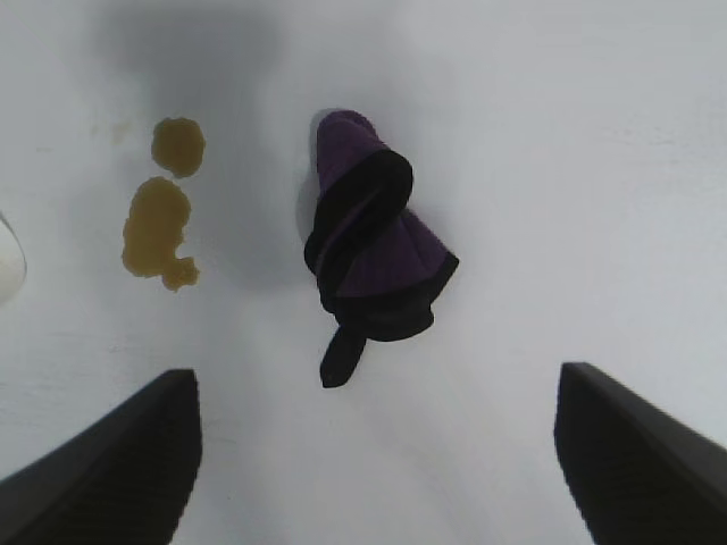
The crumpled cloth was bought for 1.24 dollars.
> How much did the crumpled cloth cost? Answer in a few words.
1.24 dollars
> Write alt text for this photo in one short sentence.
A crumpled dark purple and black cloth lies near some brown spots on a white surface.
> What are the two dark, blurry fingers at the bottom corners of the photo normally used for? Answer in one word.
Gripping
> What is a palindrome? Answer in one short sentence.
A palindrome is a word or phrase that reads the same forwards and backwards.
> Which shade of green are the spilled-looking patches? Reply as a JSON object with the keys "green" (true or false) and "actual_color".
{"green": false, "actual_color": "amber brown"}
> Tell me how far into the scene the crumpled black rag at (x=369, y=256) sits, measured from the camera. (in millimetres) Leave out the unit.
251
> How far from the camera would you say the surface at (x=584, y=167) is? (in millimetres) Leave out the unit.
262
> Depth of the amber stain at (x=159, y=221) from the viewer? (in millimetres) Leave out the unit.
314
